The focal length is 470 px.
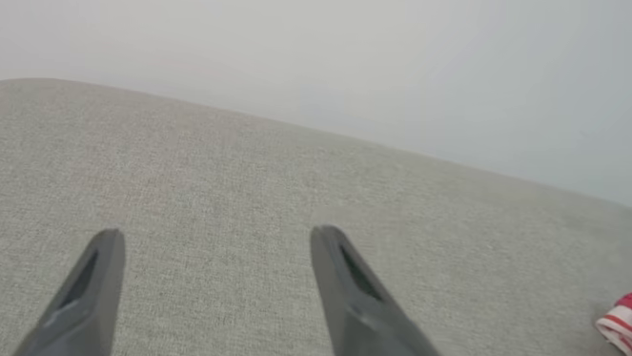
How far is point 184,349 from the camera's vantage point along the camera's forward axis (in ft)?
0.705

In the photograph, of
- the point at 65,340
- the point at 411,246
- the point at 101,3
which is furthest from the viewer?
the point at 101,3

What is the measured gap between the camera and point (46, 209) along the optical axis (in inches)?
10.36

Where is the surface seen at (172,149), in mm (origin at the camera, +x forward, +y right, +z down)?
(353, -113, -23)

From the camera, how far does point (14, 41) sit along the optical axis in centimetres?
51.7

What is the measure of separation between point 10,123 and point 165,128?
0.409ft

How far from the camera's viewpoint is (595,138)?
672 millimetres

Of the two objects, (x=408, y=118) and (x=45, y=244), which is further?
(x=408, y=118)

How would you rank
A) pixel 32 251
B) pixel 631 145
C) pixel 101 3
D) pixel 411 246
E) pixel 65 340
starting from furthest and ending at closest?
1. pixel 631 145
2. pixel 101 3
3. pixel 411 246
4. pixel 32 251
5. pixel 65 340

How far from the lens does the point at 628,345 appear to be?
11.76 inches

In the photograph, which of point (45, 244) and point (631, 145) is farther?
point (631, 145)

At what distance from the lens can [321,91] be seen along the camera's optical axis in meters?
0.594

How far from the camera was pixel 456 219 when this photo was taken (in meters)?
0.365

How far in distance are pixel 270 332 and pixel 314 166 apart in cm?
16.6

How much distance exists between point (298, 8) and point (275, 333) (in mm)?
405

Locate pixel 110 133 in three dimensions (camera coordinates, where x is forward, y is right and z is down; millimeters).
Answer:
(354, -166, -37)

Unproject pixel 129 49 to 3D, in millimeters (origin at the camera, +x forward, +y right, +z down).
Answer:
(539, -228, -159)

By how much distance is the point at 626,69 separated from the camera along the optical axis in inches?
24.52

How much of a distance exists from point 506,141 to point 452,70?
5.15 inches

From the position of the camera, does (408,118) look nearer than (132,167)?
No

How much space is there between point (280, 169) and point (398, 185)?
3.67 inches

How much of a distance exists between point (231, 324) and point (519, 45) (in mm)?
504

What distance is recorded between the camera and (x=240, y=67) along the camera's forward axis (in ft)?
1.857
